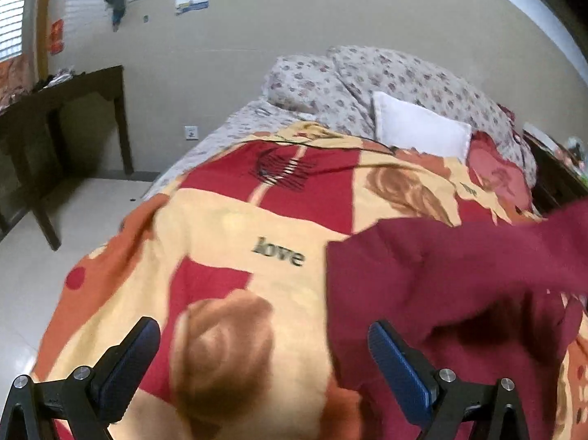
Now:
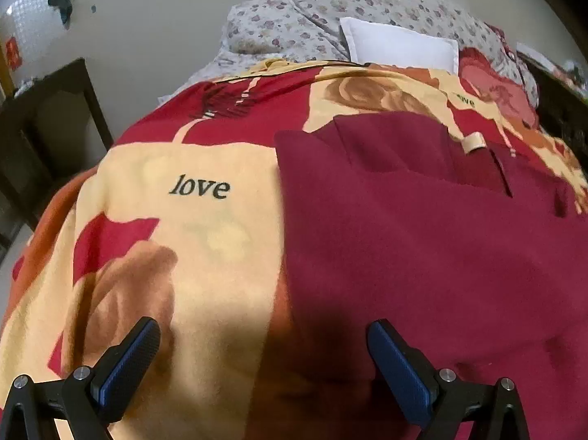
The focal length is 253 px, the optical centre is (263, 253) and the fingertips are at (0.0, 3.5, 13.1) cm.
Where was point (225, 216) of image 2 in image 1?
[303, 281]
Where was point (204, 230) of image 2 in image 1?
[289, 288]
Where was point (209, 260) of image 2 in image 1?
[298, 312]
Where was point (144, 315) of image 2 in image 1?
[249, 348]
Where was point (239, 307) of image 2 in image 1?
[319, 346]
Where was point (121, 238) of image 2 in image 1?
[213, 281]
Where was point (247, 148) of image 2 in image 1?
[315, 227]
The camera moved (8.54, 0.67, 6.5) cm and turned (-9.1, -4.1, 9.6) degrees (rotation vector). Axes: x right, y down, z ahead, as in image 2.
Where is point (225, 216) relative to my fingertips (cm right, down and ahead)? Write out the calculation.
Match in image 1: (303, 281)
Lens distortion: small
With the camera's turn undone = (303, 281) rotated by (9.1, 4.1, -9.6) degrees = (322, 232)
Disparity in x = 322 - 225 = 97 px
Pixels from centre = 322 - 263 = 59 px
Depth = (focal length × move right - pixels from centre × move ahead) / disparity = (253 × 8.54 - 59 × 6.5) / 97 = (2160.62 - 383.5) / 97 = 1777.12 / 97 = 18.3 cm
Right of the camera = (x - centre x) × depth / focal length = (225 - 263) × 18.3 / 253 = -2.7 cm
Down from the camera = (y - centre y) × depth / focal length = (216 - 253) × 18.3 / 253 = -2.7 cm
From the fingertips = (right, down, depth) - fingertips = (-2.7, -2.7, 18.3) - (0.0, 3.5, 13.1) = (-2.7, -6.2, 5.2) cm
Between the fingers? no
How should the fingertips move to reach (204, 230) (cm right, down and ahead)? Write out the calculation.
Match in image 1: (289, 288)
Lens distortion: small
With the camera's turn undone = (289, 288) rotated by (9.1, 4.1, -9.6) degrees = (309, 242)
Disparity in x = 309 - 204 = 105 px
Pixels from centre = 309 - 263 = 46 px
Depth = (focal length × move right - pixels from centre × move ahead) / disparity = (253 × 8.54 - 46 × 6.5) / 105 = (2160.62 - 299) / 105 = 1861.62 / 105 = 17.7 cm
Right of the camera ≈ -4.3 cm
Down from the camera ≈ -1.7 cm
From the fingertips = (right, down, depth) - fingertips = (-4.3, -1.7, 17.7) - (0.0, 3.5, 13.1) = (-4.3, -5.2, 4.6) cm
Between the fingers? no
